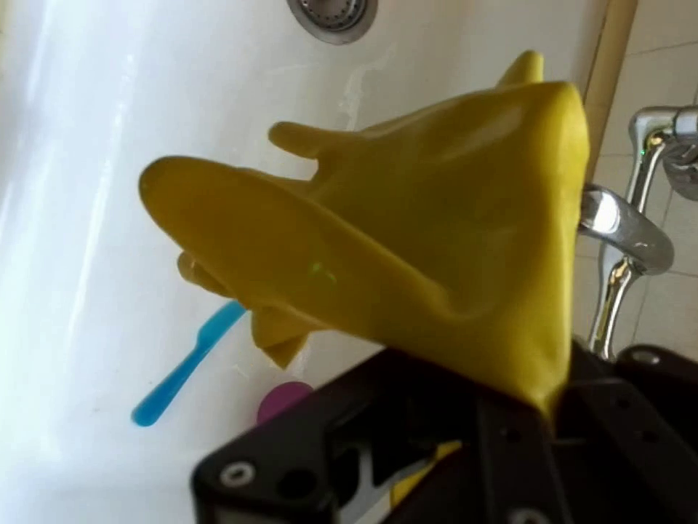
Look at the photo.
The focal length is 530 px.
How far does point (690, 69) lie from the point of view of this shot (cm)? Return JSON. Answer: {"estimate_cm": 49.4}
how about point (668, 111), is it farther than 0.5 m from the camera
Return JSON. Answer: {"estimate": false}
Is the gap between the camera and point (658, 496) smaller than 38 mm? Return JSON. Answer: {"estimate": false}
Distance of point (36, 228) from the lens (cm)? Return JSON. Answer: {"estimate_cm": 48.2}
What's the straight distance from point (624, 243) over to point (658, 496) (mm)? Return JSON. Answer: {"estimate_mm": 271}
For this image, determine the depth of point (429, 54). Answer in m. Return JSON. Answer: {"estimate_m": 0.646}
